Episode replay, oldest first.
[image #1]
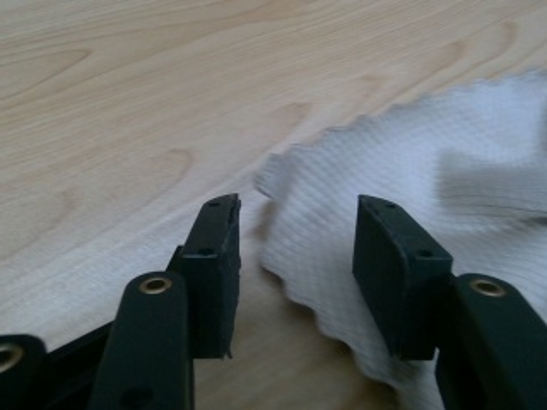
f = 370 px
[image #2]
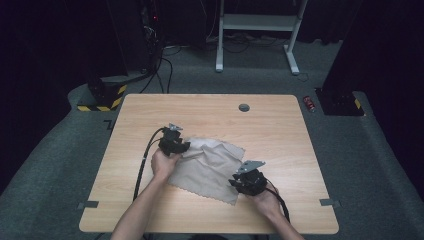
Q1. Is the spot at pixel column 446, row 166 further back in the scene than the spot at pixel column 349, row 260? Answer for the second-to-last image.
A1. yes

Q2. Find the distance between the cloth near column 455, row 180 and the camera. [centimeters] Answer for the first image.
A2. 12.3 cm

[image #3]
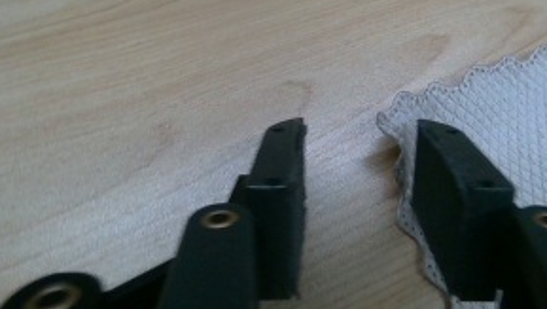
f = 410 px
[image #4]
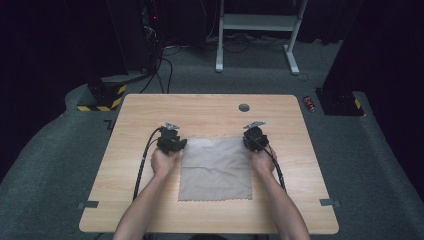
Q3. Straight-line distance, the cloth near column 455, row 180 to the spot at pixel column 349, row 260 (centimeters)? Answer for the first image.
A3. 5.1 cm

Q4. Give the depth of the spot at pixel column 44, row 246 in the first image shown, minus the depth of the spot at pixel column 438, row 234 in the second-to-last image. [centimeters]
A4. 3.7 cm

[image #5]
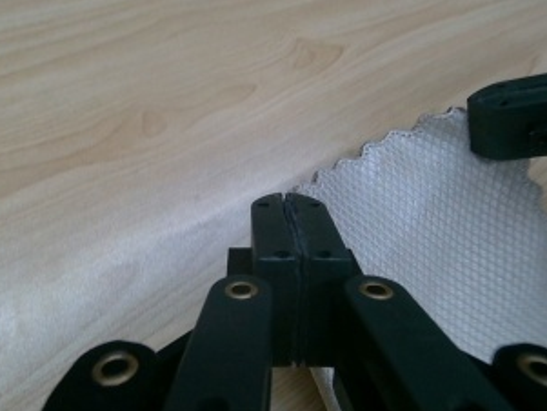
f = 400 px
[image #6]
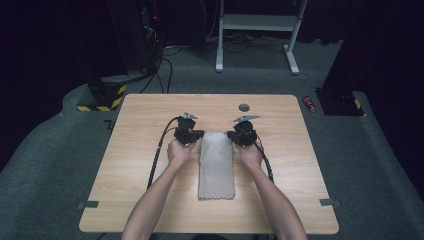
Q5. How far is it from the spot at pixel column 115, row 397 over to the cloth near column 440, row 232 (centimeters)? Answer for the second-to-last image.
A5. 15.1 cm

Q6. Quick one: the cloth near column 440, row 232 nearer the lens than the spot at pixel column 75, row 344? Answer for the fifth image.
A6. no

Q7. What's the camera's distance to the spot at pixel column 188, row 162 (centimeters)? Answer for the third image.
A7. 11.7 cm

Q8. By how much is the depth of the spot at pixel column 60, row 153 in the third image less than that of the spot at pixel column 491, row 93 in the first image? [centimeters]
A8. 3.0 cm

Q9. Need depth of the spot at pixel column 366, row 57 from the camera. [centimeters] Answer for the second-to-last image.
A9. 23.8 cm

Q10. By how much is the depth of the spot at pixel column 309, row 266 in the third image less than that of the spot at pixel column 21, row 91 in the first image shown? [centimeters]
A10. 3.4 cm

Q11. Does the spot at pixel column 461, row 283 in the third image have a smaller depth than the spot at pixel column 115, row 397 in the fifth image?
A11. no

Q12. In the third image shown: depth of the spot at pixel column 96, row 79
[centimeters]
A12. 12.9 cm

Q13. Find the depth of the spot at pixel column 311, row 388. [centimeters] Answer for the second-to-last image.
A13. 14.2 cm

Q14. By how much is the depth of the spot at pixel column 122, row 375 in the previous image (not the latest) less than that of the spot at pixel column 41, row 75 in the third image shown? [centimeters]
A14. 7.6 cm

